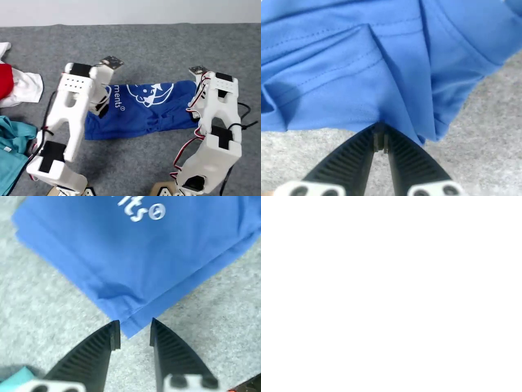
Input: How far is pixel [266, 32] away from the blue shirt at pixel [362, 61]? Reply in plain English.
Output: I'd say 5.8 centimeters.
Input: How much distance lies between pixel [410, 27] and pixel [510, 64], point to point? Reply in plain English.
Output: About 6.2 centimeters apart.
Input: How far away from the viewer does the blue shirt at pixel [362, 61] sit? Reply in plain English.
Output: It's about 11.0 centimeters away.
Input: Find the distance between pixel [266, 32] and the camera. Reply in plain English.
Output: Estimated at 10.7 centimeters.
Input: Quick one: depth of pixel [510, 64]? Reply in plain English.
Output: Maybe 10.8 centimeters.
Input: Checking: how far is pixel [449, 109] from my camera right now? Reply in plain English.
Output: I'd estimate 12.0 centimeters.
